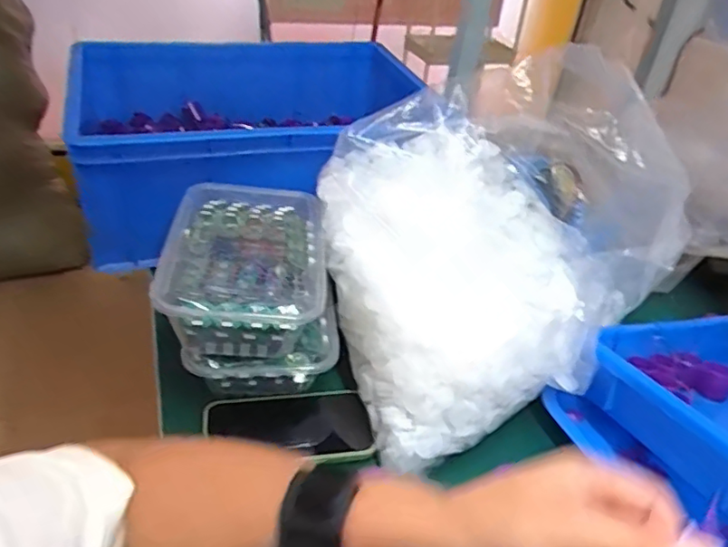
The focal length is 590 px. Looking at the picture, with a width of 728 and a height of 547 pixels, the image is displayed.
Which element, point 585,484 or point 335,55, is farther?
point 335,55

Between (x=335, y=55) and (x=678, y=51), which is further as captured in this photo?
(x=678, y=51)

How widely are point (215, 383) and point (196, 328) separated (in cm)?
7.7

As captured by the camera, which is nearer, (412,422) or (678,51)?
(412,422)

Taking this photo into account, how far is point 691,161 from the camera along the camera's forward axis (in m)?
0.854

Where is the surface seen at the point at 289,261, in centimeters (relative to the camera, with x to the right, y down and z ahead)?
(-6.9, -1.1, 55.0)

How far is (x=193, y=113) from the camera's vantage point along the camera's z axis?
92.2 centimetres

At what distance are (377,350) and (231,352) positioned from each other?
12.7 centimetres

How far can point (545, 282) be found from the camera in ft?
1.795

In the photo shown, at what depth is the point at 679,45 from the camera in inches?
84.88

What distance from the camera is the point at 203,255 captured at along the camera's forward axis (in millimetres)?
541

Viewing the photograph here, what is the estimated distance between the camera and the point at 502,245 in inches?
22.78

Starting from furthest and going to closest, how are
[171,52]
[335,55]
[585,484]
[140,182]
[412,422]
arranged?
[335,55]
[171,52]
[140,182]
[412,422]
[585,484]

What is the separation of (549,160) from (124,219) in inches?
19.75

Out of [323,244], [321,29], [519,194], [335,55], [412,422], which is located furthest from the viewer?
[321,29]

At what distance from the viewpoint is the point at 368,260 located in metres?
0.538

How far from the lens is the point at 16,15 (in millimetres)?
1654

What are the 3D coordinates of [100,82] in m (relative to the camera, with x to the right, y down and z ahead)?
(-0.365, -0.265, 0.825)

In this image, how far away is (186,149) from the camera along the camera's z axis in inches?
24.89

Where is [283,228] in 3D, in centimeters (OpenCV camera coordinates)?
(-8.0, -4.5, 59.6)

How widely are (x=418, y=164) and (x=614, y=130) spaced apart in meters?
0.206

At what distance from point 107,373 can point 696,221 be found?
5.779ft

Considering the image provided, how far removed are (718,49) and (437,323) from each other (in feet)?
7.041
